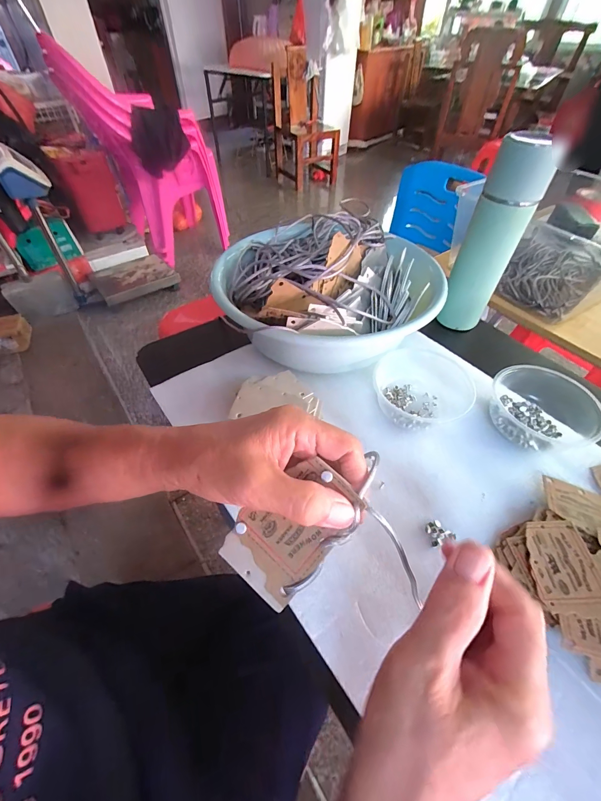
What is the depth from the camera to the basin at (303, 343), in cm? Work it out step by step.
Edge pixels: (210, 274), (444, 304)
True span across the line of sight ~ 32.2 cm
Apparent span = sqrt((444 - 210)**2 + (304 - 274)**2) = 236 px
Focal length ~ 330 px
Distance = focal length * true span / apparent span = 330 * 32.2 / 236 = 45.0 cm
